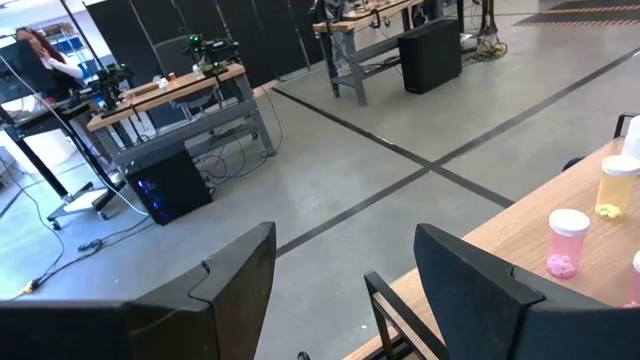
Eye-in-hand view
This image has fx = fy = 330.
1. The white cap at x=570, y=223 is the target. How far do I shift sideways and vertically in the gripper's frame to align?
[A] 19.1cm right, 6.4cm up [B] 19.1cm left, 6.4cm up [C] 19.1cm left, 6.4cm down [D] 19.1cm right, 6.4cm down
[D] 19.1cm right, 6.4cm down
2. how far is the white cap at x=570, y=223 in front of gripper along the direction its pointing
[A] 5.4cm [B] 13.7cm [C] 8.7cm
[B] 13.7cm
